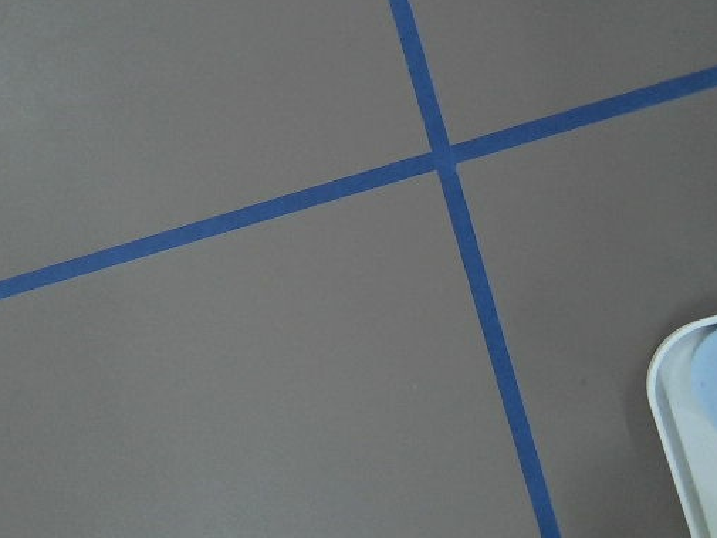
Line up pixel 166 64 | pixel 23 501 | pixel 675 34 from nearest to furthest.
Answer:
pixel 675 34
pixel 166 64
pixel 23 501

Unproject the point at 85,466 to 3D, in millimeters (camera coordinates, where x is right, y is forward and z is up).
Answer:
(-154, 373, -112)

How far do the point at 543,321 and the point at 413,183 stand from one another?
0.320 ft

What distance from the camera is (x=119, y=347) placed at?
1.201ft

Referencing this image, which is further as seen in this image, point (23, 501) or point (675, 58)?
point (23, 501)

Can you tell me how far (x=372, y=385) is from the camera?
353mm

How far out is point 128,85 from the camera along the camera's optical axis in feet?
1.166

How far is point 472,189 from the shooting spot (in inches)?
13.42

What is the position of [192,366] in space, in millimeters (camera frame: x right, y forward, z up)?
(-91, 362, -54)

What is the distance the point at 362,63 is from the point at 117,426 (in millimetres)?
240

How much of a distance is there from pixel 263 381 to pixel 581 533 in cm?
18.5

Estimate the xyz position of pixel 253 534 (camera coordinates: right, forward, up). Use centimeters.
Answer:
(-5.8, 36.5, -14.6)

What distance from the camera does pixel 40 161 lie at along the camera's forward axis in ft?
1.192

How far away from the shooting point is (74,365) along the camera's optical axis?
36.9cm

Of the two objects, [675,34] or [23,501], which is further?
[23,501]

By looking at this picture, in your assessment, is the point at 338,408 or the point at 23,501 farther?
the point at 23,501

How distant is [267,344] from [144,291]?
0.244ft

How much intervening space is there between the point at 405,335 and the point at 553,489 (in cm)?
11.1

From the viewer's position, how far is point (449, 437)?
35.1cm

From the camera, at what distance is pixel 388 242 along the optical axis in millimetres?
347

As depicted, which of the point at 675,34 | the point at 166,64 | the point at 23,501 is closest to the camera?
the point at 675,34

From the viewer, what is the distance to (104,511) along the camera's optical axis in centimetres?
37.4

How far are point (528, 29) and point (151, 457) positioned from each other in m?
0.305
